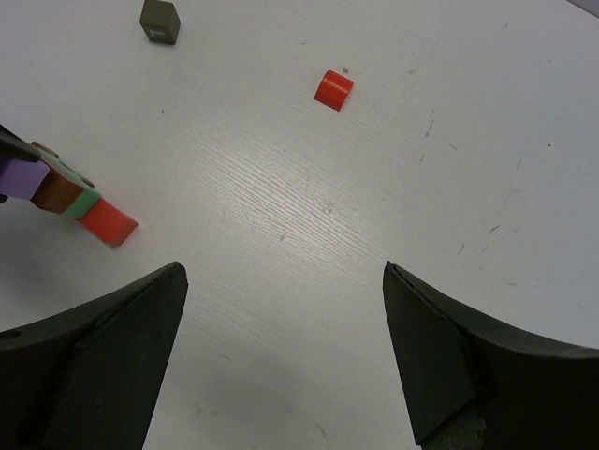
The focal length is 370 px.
Operator: From the camera's view, a person staring at the lilac block at (21,177) hears 'look at the dark grey cube at (161,23)'. Which way do they turn, left or right?
Robot: Right
Operator: Measuring in pixels up from the bottom edge of the photo, is the dark grey cube at (161,23) at a lesser height than the lilac block at (21,177)?
Robot: No
Operator: For 'the gripper does not have the red block at (110,225) on its ___ side' to be accurate in the camera view, which word goes in the blank, right or left?
Robot: Right
Operator: If a tool sweeps the lilac block at (21,177) rightward in the camera image, does the lilac block at (21,177) get closer to the dark grey cube at (161,23)?
Robot: Yes
